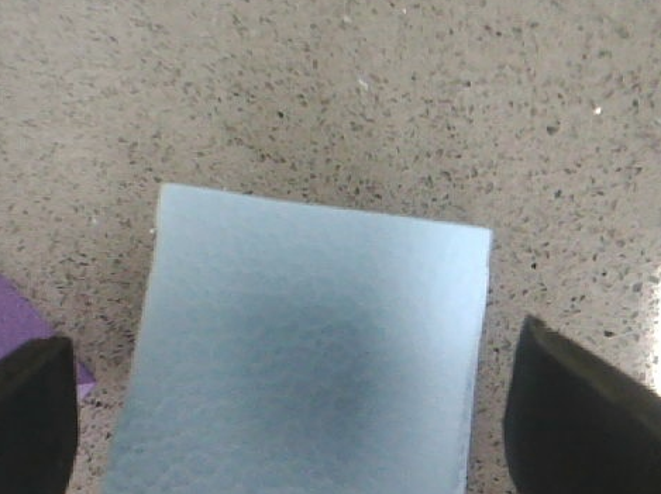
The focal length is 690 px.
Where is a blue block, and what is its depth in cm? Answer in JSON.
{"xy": [298, 411], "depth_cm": 11.6}
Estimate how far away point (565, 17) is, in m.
0.235
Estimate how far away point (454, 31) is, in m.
0.244
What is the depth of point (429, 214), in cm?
23.6
